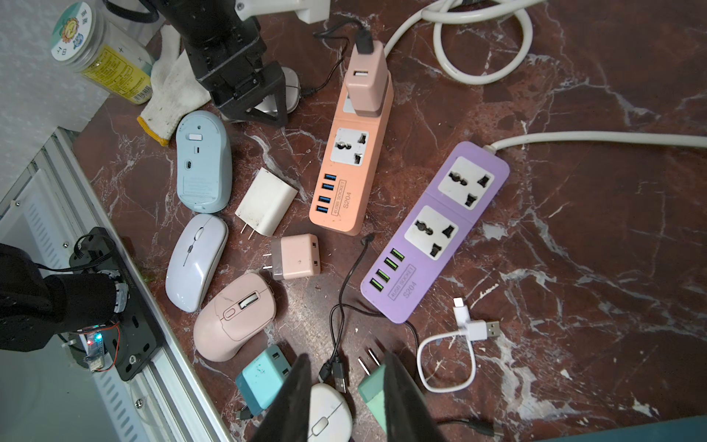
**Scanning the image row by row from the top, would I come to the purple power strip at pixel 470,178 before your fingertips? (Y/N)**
Y

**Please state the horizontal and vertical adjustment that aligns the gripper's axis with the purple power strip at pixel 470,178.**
right by 10.6 centimetres; up by 2.4 centimetres

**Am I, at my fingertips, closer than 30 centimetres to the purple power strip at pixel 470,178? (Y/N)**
Y

